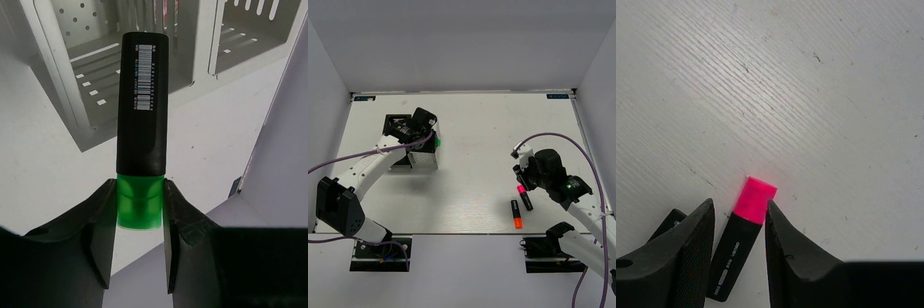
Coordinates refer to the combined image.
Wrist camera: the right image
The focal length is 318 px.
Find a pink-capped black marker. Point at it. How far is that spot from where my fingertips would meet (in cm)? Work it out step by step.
Where the fingertips would meet: at (739, 206), depth ≈ 14.9 cm
Pink-capped black marker: at (743, 235), depth ≈ 25.5 cm
Forward = object depth − fingertip depth = 25.5 − 14.9 = 10.6 cm
Right of the fingertips ≈ -0.1 cm
Down from the fingertips ≈ 3.5 cm
Straight-line distance = √(forward² + right² + down²) = √(10.6² + (-0.1)² + 3.5²) = 11.2 cm
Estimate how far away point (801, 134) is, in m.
0.268
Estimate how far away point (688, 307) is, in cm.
9.3
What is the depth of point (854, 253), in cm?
28.3
